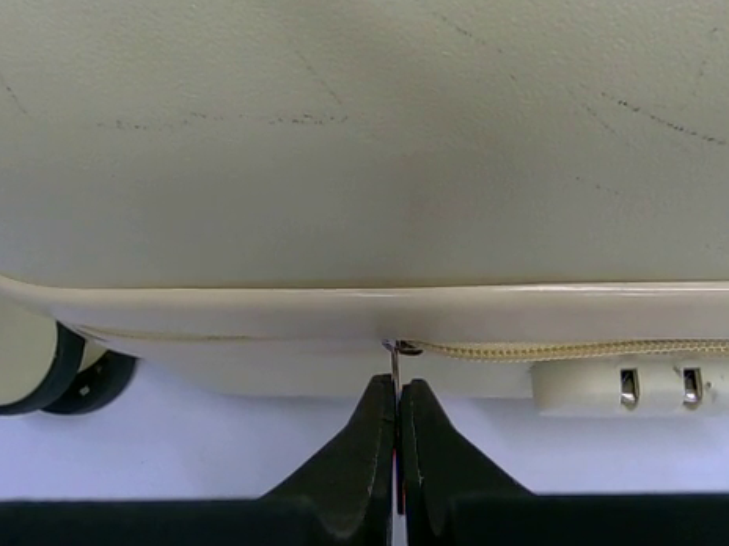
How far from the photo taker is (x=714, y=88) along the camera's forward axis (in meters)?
0.085

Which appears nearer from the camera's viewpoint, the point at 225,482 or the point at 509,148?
the point at 509,148

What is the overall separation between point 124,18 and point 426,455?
7.6cm

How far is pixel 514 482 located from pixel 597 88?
2.24 inches

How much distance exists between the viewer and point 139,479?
0.261m

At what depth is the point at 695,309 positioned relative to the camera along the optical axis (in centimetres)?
12.3

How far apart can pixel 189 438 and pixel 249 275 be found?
0.160 m

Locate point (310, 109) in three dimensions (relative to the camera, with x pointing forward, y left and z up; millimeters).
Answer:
(97, 8, 25)

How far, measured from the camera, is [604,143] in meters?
0.095

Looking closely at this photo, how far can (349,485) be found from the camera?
0.081 metres

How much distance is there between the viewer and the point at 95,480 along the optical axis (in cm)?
26.4

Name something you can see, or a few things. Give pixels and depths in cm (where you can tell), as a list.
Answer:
- zipper chain (651,345)
- cream lock block (682,385): 15.7 cm

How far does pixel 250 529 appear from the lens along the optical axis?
0.032 metres

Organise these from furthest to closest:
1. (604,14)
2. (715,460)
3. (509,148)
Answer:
(715,460) → (509,148) → (604,14)

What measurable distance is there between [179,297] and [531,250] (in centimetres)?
7.7

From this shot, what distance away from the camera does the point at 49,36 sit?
0.093 meters

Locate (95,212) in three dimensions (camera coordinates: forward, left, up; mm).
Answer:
(122, 52, 12)

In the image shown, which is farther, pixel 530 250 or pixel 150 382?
pixel 150 382
